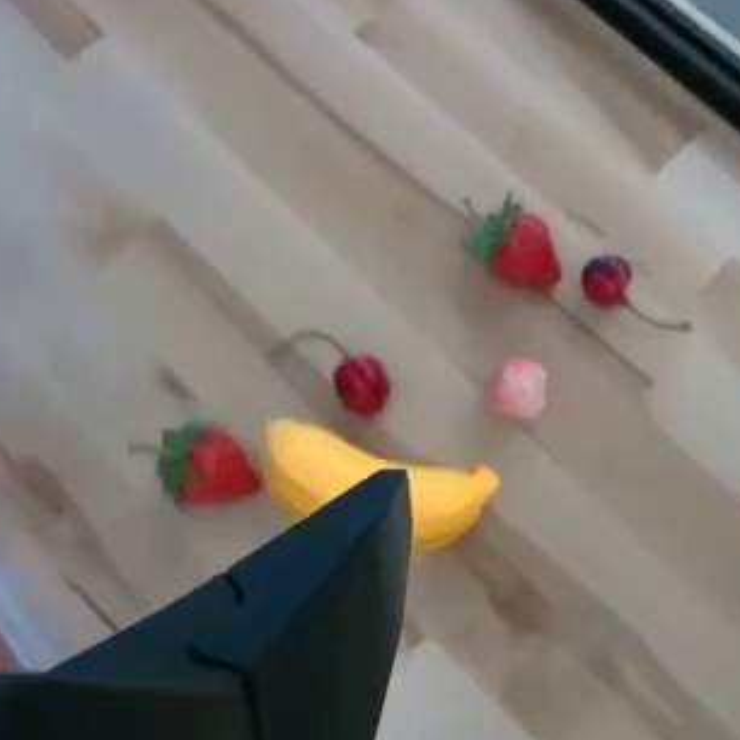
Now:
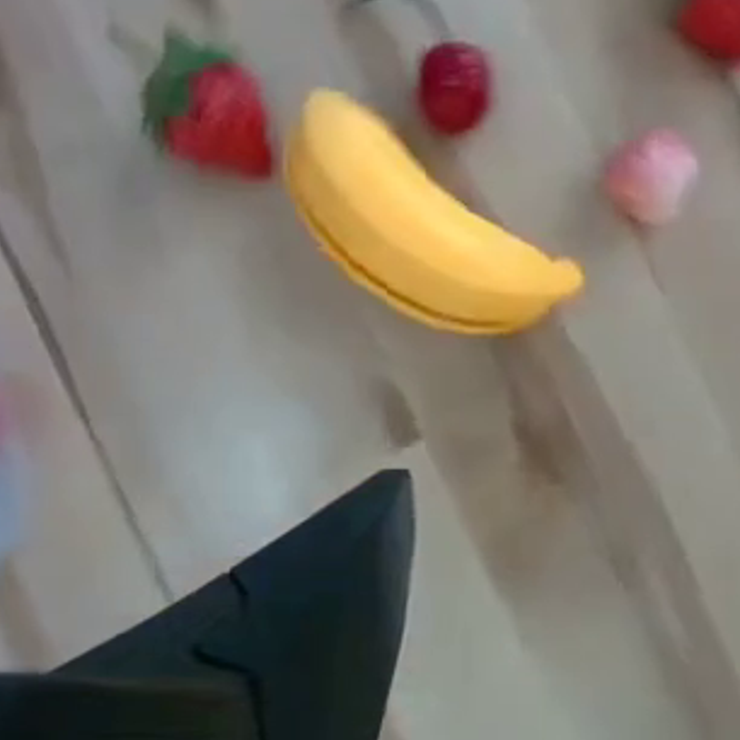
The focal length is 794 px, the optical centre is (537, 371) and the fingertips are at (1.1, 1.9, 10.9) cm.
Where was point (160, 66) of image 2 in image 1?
[163, 453]
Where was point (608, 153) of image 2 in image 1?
[483, 383]
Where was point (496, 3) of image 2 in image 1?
[373, 312]
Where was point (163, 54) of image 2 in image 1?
[163, 445]
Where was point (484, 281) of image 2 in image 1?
[432, 510]
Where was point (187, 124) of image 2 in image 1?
[195, 484]
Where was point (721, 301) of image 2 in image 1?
[602, 451]
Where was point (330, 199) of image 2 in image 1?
[299, 492]
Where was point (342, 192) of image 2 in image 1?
[305, 484]
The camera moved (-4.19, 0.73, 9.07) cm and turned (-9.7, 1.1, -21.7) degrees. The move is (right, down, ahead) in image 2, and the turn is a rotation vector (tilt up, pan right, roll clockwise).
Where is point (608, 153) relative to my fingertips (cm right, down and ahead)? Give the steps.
Same point in image 1: (483, 383)
Lens distortion: small
With the camera's turn undone = (483, 383) rotated by (9.7, -1.1, 21.7) degrees = (492, 227)
Parallax in x = 492 - 608 = -116 px
Pixels from centre = 492 - 537 = -45 px
Depth = (focal length · move right - pixels from centre · move ahead) / parallax = (794 · (-4.19) - (-45) · 9.07) / (-116) = (-3326.86 - (-408.15)) / (-116) = -2918.71 / (-116) = 25.2 cm
Right of the camera = (x - centre x) · depth / focal length = (608 - 537) · 25.2 / 794 = 2.3 cm
Down from the camera = (y - centre y) · depth / focal length = (153 - 371) · 25.2 / 794 = -6.9 cm
From the fingertips = (right, down, depth) - fingertips = (2.3, -6.9, 25.2) - (1.1, 1.9, 10.9) = (1.2, -8.8, 14.3) cm
Between the fingers? no
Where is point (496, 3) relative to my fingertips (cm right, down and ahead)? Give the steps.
Same point in image 1: (373, 312)
Lens distortion: small
With the camera's turn undone = (373, 312) rotated by (9.7, -1.1, 21.7) degrees = (412, 114)
Parallax in y = 114 - 3 = 111 px
Pixels from centre = 114 - 371 = -257 px
Depth = (focal length · move down - pixels from centre · move ahead) / parallax = (794 · 0.73 - (-257) · 9.07) / 111 = (579.62 - (-2330.99)) / 111 = 2910.61 / 111 = 26.2 cm
Right of the camera = (x - centre x) · depth / focal length = (496 - 537) · 26.2 / 794 = -1.4 cm
Down from the camera = (y - centre y) · depth / focal length = (3 - 371) · 26.2 / 794 = -12.1 cm
From the fingertips = (right, down, depth) - fingertips = (-1.4, -12.1, 26.2) - (1.1, 1.9, 10.9) = (-2.5, -14.0, 15.3) cm
Between the fingers? no
